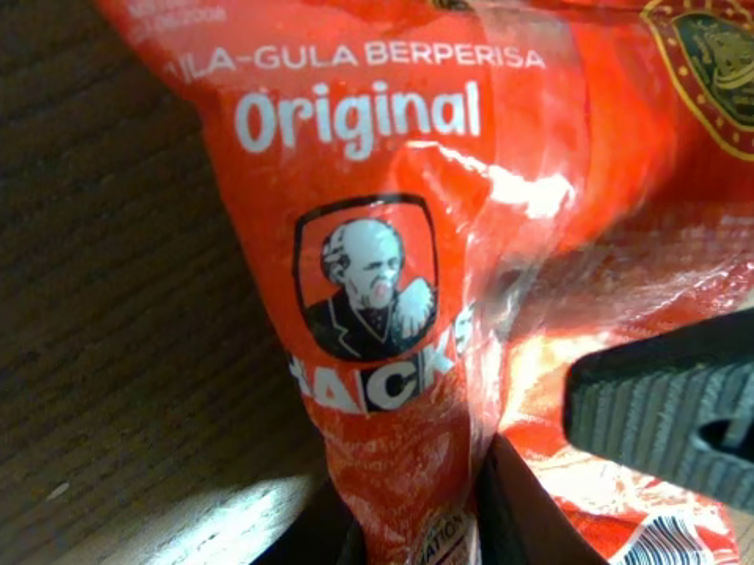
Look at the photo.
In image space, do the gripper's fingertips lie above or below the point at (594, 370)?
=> below
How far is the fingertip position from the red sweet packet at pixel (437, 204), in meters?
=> roughly 0.055 m
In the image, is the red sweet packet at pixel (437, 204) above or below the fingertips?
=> above
